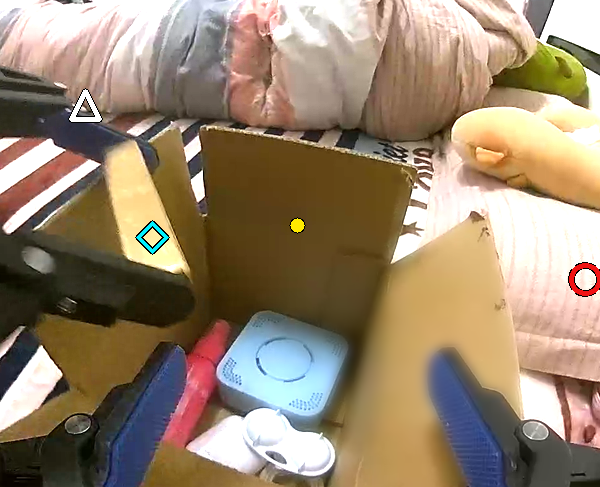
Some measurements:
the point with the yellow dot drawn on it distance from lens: 0.242 m
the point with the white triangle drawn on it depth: 0.657 m
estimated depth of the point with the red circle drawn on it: 0.264 m
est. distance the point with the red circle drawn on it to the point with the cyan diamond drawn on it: 0.333 m
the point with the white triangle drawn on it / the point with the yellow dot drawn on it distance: 0.662 m
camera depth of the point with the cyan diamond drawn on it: 0.123 m
